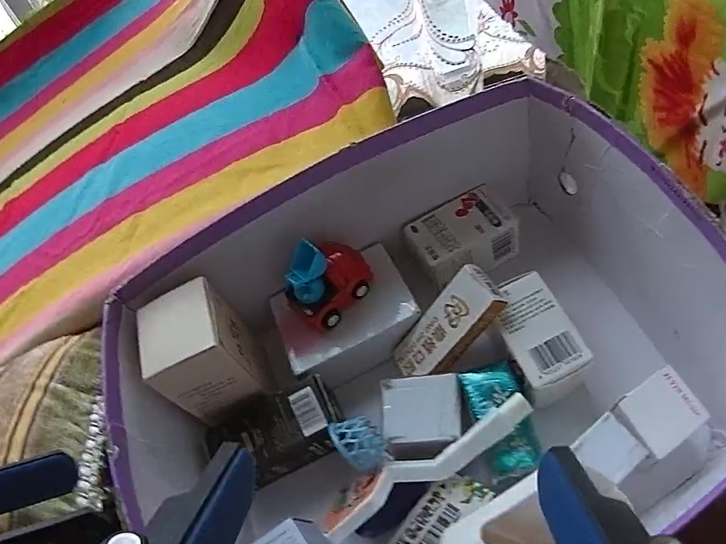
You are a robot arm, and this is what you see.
To put the white carton @ (201,359) where the toy car is, should it go right or left in the photo?
Answer: right
Is the toy car thinner than 4 centimeters across?
Answer: no
